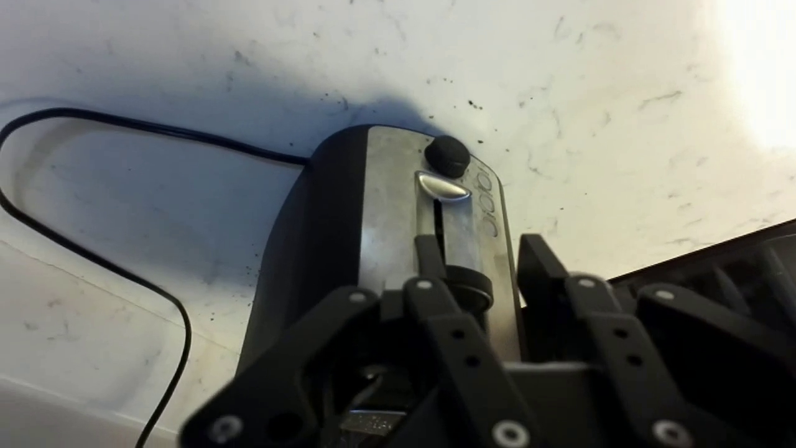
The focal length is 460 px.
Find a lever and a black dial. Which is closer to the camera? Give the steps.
Lever: at (476, 282), depth ≈ 22.0 cm
Black dial: at (447, 156), depth ≈ 27.8 cm
Comparison: 22.0 < 27.8
Answer: lever
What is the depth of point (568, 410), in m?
0.085
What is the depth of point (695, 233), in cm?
39.9
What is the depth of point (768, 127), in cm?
31.8
